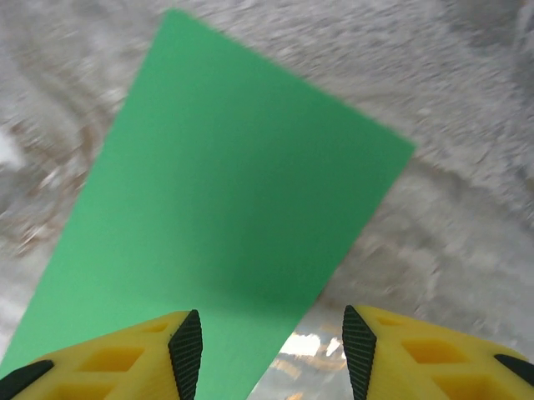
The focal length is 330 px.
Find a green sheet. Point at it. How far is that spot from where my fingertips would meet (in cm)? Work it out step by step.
Where the fingertips would meet: at (271, 323), depth: about 9.3 cm
Green sheet: at (236, 182), depth: about 11.4 cm
Ahead = object depth - fingertip depth = 11.4 - 9.3 = 2.1 cm
Right of the fingertips: about -1.2 cm
Down from the fingertips: about -4.2 cm
Total distance = sqrt(ahead^2 + right^2 + down^2) = sqrt(2.1^2 + (-1.2)^2 + (-4.2)^2) = 4.8 cm
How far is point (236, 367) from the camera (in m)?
0.121
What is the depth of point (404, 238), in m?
0.106
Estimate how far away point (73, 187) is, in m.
0.127
